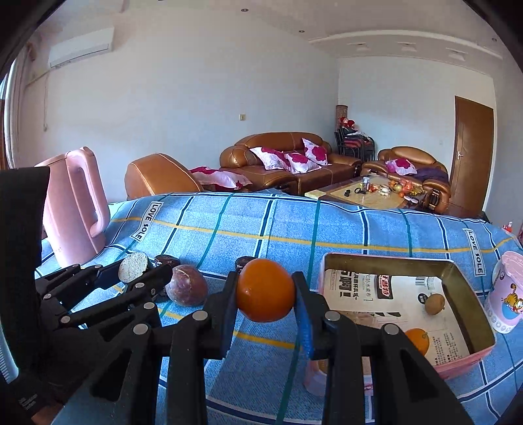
true distance the orange at 265,294 to the pink tin box at 431,267 (mm) ... 252
the orange at 265,294 aperture needed (mm) ... 30
nearer item, the orange at 265,294 vs the purple-brown round fruit ... orange
the pink tin box at 431,267 z-depth (mm) ... 199
